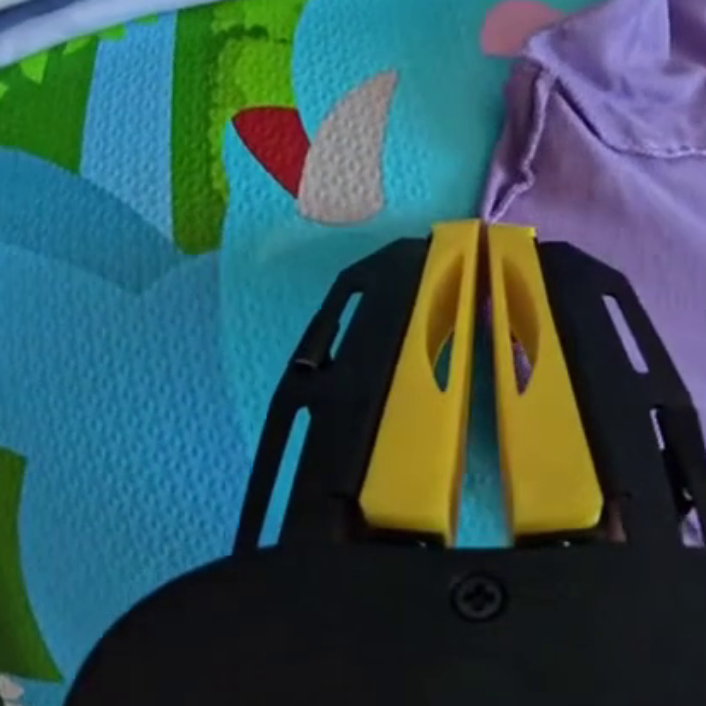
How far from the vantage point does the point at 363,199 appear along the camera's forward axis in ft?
0.623

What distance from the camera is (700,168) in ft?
0.579

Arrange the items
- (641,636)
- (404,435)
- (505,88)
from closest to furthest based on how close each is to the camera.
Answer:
1. (641,636)
2. (404,435)
3. (505,88)

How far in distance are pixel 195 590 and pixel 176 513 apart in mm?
137

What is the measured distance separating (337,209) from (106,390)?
0.118 meters

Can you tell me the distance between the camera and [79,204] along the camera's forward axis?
19.0 cm

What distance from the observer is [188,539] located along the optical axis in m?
0.185

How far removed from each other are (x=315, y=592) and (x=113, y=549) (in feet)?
0.543

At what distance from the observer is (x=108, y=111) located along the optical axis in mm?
192

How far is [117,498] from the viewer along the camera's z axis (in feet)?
0.611

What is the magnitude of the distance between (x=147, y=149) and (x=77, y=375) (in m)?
0.097

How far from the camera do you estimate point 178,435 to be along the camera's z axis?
0.187 metres

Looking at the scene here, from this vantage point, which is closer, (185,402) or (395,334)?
(395,334)

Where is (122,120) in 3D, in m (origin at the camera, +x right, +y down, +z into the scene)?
(-0.109, -0.094, 0.192)

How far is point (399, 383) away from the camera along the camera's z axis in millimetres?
85

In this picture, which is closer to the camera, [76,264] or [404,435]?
[404,435]

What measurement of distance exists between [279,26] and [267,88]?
35mm

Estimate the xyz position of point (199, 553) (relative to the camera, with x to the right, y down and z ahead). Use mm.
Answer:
(-62, 79, 185)

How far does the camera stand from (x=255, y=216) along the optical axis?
0.624ft

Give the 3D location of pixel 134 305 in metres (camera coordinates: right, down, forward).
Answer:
(-0.088, -0.015, 0.189)

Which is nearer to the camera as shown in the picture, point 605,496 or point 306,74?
point 605,496

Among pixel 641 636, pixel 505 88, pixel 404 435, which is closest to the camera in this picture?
pixel 641 636

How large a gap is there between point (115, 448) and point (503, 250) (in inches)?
6.50
